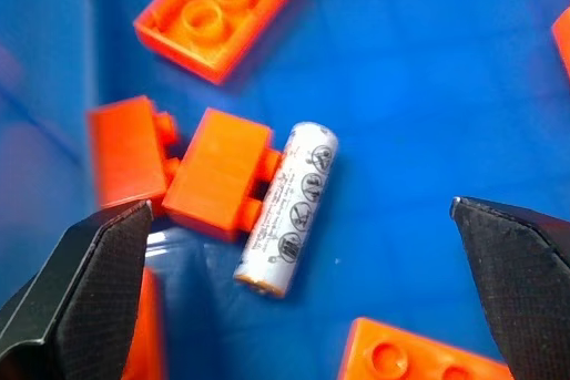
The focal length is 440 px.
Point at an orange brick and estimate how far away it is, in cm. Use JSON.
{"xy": [230, 155], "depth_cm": 11.8}
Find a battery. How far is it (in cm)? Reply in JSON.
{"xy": [278, 236], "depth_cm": 11.0}
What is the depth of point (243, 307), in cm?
11.6
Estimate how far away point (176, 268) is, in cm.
12.0
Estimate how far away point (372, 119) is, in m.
0.137
